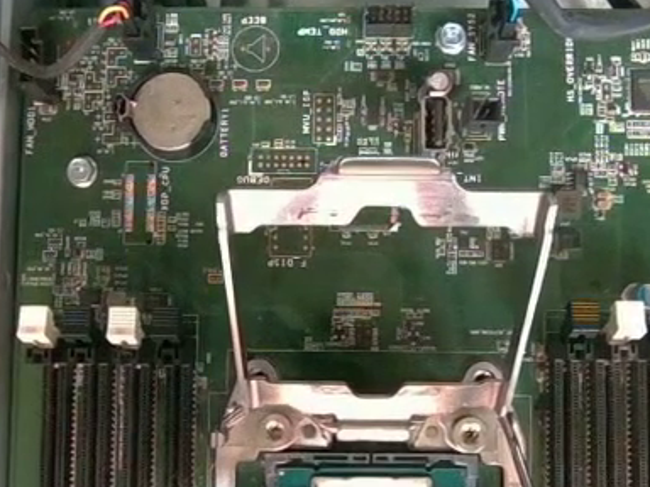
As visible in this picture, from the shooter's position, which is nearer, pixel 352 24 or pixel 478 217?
pixel 478 217

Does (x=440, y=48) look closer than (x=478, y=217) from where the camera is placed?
No

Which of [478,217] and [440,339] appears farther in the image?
[440,339]

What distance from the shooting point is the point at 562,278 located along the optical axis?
168 mm

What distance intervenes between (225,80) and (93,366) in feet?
0.262

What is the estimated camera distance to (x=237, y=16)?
0.593ft

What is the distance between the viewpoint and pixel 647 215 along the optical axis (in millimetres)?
170

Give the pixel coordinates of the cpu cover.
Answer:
(381,200)

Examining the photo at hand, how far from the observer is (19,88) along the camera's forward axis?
0.177 metres

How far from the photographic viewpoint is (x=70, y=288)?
0.557ft

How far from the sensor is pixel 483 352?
16.5cm

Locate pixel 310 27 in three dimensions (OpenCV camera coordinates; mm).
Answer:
(-4, -56, 180)

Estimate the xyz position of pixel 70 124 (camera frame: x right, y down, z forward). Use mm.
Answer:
(-66, -31, 177)

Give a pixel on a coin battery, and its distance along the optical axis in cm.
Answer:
(170,114), 17.0 cm

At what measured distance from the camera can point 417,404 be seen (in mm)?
155

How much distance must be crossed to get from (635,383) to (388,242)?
0.069m

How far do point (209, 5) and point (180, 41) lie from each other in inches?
0.98

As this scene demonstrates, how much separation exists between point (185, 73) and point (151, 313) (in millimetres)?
62

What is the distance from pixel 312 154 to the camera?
0.174 metres
